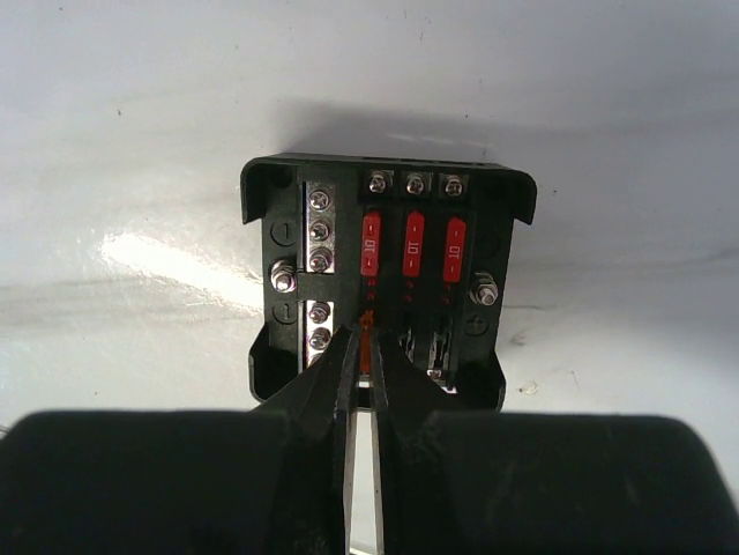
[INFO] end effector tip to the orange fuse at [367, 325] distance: 0.7 cm
